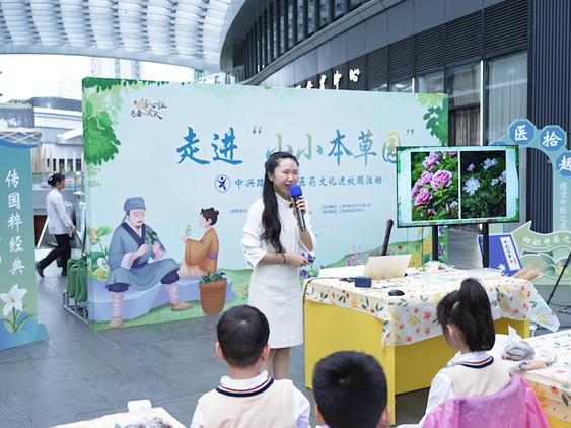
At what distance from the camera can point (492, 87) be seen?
1140 centimetres

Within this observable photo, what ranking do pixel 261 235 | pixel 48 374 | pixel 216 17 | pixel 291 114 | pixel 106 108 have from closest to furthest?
pixel 261 235 → pixel 48 374 → pixel 106 108 → pixel 291 114 → pixel 216 17

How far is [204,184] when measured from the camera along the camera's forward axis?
6.23 m

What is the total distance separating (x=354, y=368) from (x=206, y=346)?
3.77 meters

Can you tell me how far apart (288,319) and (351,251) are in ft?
12.7

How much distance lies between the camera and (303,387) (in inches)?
165

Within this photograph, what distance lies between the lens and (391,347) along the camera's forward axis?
345 centimetres

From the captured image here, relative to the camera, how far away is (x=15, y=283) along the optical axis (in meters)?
5.30

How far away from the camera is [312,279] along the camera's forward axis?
13.2 feet

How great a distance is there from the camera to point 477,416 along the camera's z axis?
7.18ft

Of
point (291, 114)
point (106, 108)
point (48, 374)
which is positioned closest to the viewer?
point (48, 374)

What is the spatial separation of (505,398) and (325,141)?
4872 mm

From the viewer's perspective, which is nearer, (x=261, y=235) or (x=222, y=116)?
(x=261, y=235)

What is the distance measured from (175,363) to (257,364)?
9.23ft

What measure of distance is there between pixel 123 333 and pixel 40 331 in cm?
70

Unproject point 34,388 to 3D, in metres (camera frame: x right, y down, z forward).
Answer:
(-1.65, 1.15, 4.24)

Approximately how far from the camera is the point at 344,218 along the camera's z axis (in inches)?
278

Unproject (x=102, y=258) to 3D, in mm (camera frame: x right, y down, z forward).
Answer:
(-1624, 392, 5741)

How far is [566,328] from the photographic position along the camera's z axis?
5448mm

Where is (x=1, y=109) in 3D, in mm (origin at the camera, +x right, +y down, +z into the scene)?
(-21241, -7852, 48061)

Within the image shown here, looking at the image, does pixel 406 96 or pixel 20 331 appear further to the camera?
pixel 406 96

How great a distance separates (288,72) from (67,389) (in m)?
18.2

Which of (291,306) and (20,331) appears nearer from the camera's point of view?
(291,306)
